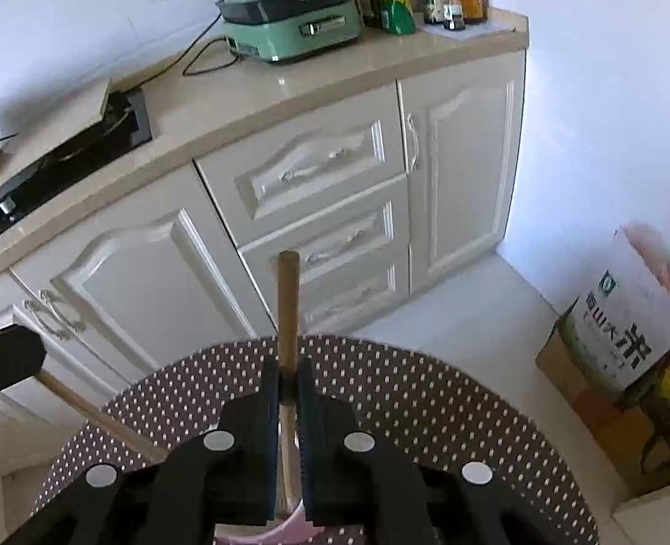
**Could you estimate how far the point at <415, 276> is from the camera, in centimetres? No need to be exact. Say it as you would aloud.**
one hundred ten centimetres

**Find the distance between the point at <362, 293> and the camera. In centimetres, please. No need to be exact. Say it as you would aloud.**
one hundred three centimetres

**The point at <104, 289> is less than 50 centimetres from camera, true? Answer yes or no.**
no

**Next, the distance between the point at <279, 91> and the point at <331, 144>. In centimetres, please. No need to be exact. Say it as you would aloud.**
fourteen centimetres

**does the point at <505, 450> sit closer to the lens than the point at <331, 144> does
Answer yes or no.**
yes

